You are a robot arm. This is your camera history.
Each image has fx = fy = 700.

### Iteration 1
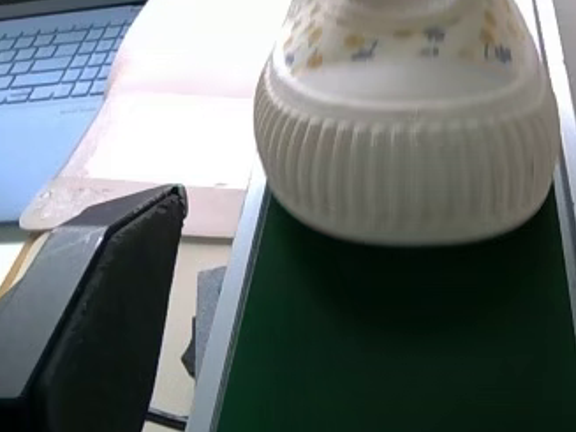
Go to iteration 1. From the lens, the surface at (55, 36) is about 533 mm away.

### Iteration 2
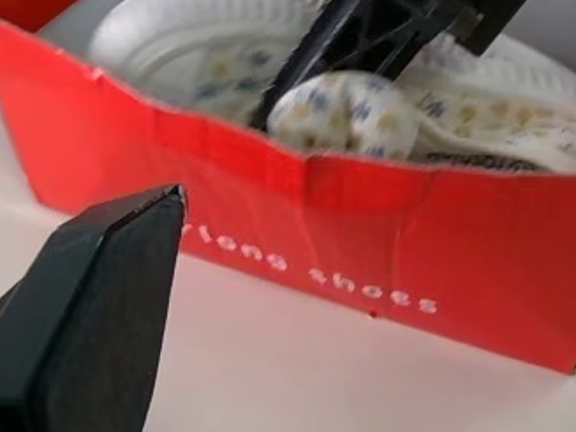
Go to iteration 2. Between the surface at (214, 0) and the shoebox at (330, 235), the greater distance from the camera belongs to the surface at (214, 0).
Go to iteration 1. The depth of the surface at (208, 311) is 193 mm.
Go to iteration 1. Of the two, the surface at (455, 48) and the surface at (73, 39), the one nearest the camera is the surface at (455, 48).
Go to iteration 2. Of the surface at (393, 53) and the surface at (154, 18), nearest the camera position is the surface at (393, 53).
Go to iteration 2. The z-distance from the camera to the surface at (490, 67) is 209 mm.
